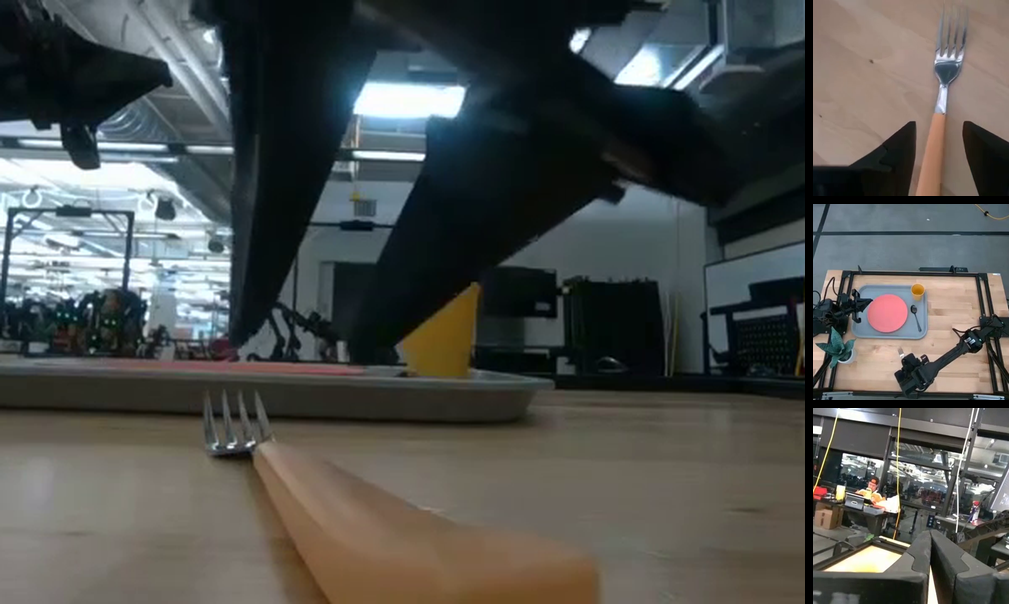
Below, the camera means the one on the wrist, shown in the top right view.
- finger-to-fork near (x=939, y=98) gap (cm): 4.5
